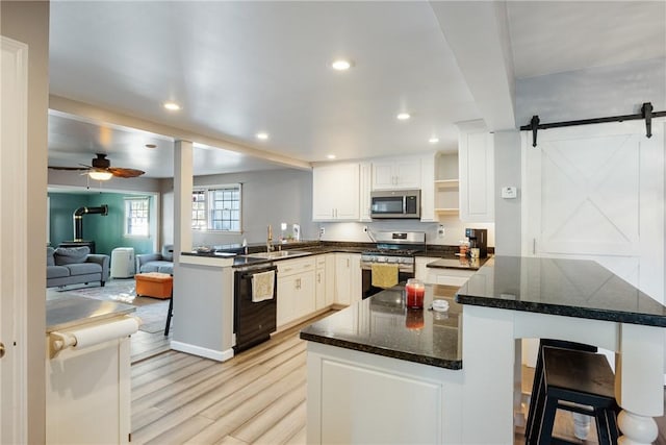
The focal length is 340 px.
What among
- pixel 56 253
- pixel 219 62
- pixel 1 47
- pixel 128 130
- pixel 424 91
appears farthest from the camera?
pixel 56 253

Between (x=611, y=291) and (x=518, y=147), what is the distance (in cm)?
203

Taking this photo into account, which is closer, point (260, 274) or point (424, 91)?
point (424, 91)

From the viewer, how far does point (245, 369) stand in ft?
10.7

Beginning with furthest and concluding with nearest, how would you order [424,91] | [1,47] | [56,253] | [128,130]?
[56,253] > [128,130] > [424,91] > [1,47]

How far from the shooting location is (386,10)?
5.29 ft

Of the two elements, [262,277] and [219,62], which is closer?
[219,62]

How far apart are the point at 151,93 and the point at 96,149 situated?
281 centimetres

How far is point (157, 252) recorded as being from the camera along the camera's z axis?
26.9 feet

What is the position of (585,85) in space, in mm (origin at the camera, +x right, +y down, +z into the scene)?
(1970, -1064, 2672)

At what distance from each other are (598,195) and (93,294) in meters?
7.86

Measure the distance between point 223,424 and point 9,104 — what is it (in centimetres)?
217

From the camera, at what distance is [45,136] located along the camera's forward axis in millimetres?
1387

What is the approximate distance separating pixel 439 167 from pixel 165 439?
4483 millimetres

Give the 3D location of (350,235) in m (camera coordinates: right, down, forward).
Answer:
(0.30, 0.21, 5.89)

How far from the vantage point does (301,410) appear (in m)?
2.55

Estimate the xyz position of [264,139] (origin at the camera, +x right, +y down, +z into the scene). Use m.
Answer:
(-0.83, -1.02, 4.19)

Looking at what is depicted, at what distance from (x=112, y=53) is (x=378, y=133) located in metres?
2.64

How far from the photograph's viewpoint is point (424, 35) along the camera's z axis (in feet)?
6.03

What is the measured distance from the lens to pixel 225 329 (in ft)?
11.4

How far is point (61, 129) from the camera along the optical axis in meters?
3.65

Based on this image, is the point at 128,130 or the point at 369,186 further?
the point at 369,186

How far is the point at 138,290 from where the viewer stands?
20.8 ft
